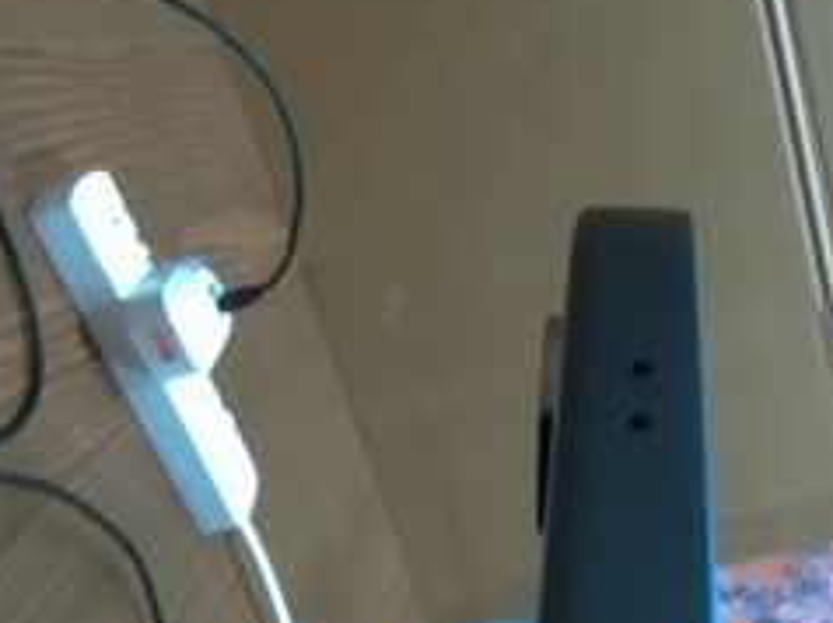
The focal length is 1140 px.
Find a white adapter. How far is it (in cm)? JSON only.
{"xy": [148, 306], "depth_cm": 57.3}
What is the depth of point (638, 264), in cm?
10.9
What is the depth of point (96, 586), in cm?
53.5
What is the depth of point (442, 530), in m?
1.09
